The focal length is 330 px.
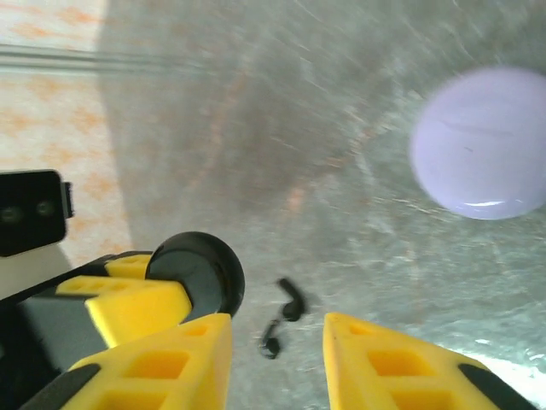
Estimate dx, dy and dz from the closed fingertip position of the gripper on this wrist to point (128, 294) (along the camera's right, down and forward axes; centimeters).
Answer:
(-6.3, 0.4, 4.7)

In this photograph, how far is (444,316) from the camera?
0.481 feet

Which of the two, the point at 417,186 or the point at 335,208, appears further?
the point at 335,208

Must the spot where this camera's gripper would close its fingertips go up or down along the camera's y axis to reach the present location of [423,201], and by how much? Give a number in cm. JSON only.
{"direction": "up", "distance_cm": 3.6}

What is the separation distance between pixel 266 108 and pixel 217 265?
0.121m

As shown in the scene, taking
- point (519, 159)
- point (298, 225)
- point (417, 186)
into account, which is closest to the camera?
point (519, 159)

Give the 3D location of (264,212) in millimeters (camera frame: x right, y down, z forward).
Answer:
(-9, 7, 249)

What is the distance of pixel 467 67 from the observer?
12.2 cm

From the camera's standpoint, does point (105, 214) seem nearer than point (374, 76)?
No

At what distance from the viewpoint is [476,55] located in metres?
0.119

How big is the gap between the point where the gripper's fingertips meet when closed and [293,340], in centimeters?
17.1

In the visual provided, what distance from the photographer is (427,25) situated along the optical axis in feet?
0.427

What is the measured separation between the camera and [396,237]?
16.0cm

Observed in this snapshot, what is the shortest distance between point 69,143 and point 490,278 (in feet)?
2.528

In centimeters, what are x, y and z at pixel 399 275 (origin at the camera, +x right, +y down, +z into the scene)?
(6.0, 3.6, 16.2)

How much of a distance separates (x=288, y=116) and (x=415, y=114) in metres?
0.086

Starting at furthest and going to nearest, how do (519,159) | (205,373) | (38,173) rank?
(38,173) > (519,159) > (205,373)

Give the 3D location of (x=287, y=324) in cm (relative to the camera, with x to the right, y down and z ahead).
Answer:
(0.9, 9.2, 25.1)

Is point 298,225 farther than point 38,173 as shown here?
Yes

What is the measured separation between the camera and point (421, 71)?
0.445 feet

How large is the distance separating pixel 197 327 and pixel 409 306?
0.118 meters

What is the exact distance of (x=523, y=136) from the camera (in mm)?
94

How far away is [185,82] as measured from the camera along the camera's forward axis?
322mm

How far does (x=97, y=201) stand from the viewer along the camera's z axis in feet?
2.321

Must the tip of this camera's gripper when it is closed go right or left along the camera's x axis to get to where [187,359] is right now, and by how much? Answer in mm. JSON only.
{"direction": "left", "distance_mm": 18}

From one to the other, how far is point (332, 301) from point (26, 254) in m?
0.171

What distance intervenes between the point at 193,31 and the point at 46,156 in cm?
53.7
